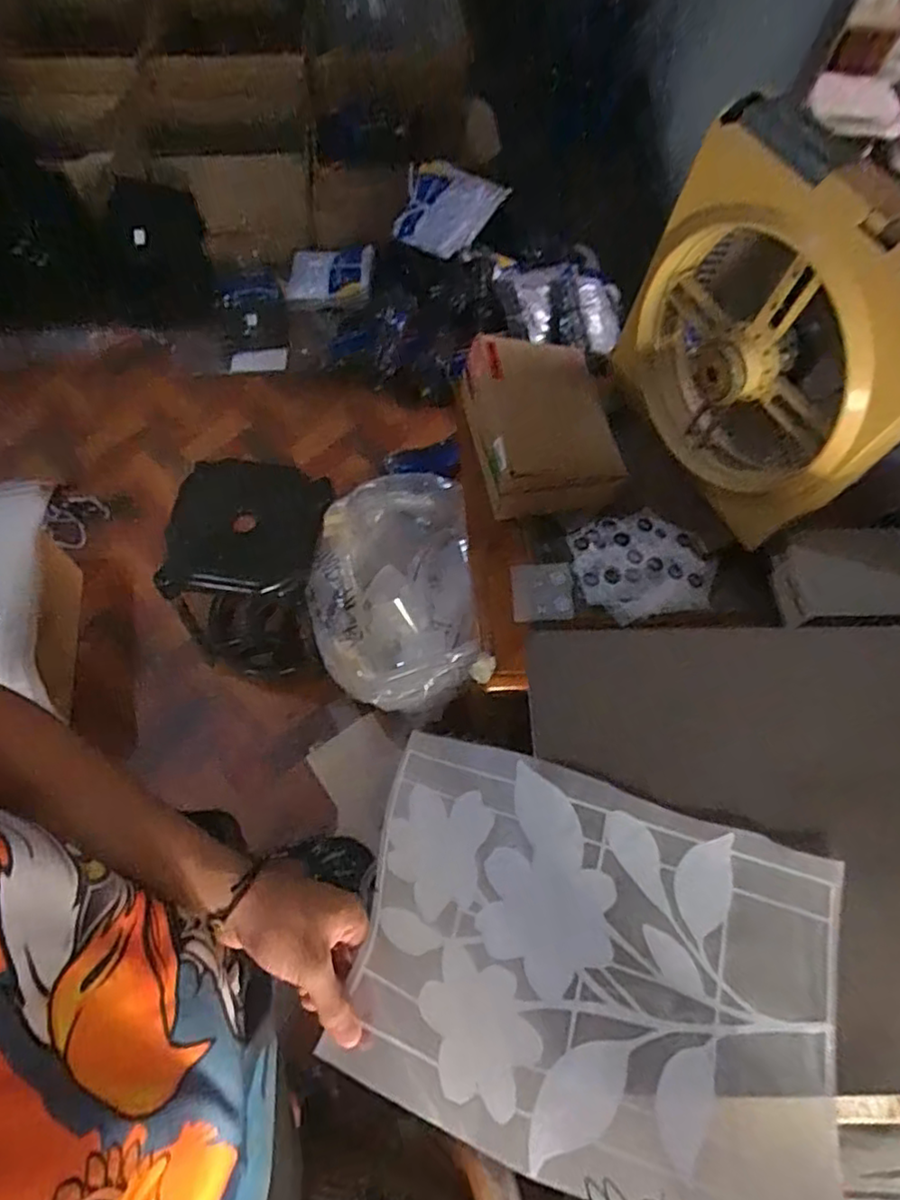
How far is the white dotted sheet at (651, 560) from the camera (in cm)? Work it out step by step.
Endpoints: (570, 567), (717, 567)
Real span ≈ 23.2 cm
Span in pixels = 717 - 570 = 147 px
Focal length ≈ 630 px
Depth = focal length · real span / span in pixels = 630 · 23.2 / 147 = 99.4 cm
